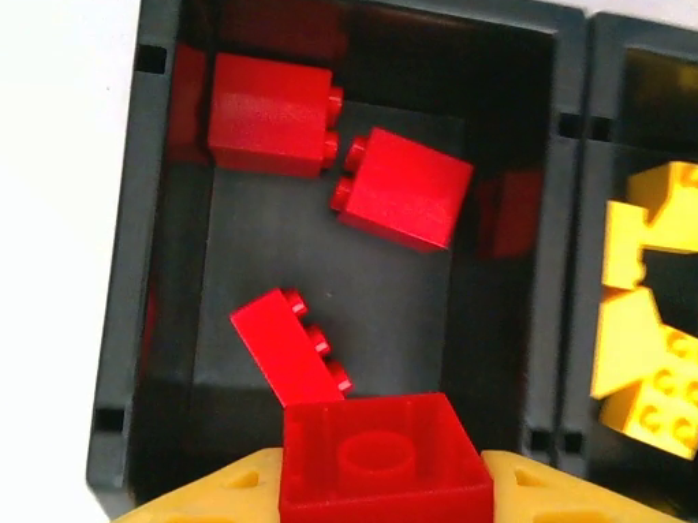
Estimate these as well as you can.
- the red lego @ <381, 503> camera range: 6 centimeters.
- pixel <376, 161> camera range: 19 centimeters.
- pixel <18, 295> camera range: 21 centimeters.
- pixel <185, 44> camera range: 15 centimeters.
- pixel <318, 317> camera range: 21 centimeters.
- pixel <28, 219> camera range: 21 centimeters.
